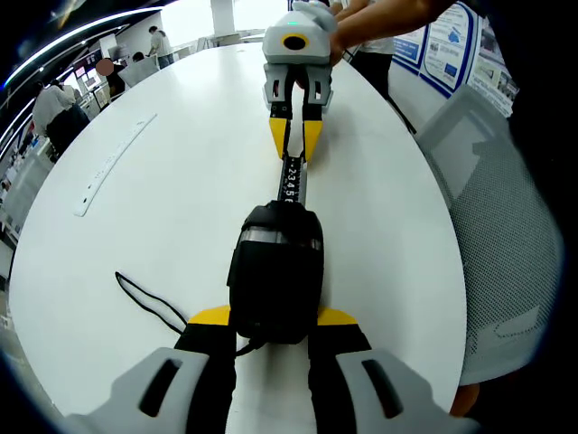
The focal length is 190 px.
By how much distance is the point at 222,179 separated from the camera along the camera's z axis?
21.9 cm

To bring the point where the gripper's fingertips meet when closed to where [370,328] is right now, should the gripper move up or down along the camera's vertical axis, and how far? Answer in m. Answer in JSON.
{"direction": "down", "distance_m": 0.035}

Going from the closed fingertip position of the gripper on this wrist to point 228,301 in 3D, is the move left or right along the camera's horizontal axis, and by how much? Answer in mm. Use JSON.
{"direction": "left", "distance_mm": 49}

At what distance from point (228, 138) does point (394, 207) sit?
250mm

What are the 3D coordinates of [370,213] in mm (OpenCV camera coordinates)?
(99, -8, 195)

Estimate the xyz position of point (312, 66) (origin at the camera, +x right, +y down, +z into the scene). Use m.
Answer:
(0.040, -0.193, 0.179)

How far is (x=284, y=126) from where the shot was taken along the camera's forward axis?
197 mm

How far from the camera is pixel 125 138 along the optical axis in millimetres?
299

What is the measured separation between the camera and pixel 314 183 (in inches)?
8.49

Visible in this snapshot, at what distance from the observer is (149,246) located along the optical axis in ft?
0.566

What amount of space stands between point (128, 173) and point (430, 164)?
0.544m

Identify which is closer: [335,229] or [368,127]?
[335,229]

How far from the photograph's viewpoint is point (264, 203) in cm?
20.1

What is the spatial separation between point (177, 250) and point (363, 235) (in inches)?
7.44

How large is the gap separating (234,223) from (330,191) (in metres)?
0.111

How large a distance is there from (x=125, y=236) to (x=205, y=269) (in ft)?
0.407

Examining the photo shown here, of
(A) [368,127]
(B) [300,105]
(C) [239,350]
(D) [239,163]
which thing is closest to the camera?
(C) [239,350]

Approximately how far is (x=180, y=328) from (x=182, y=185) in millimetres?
166

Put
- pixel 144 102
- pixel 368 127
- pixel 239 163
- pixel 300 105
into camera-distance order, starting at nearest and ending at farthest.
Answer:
pixel 239 163 → pixel 368 127 → pixel 300 105 → pixel 144 102

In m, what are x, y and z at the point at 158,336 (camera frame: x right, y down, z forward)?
(-0.113, 0.106, 0.126)

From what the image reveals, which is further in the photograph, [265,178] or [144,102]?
[144,102]

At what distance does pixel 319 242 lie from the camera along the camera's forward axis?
0.087m

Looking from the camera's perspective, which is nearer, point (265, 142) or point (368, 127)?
point (265, 142)

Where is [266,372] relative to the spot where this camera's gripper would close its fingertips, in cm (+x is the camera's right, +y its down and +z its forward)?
(-1.5, 6.2, 0.3)

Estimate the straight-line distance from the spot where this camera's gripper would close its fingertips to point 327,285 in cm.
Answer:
5.6

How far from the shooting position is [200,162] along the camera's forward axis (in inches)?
9.34

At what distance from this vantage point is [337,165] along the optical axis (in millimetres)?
234
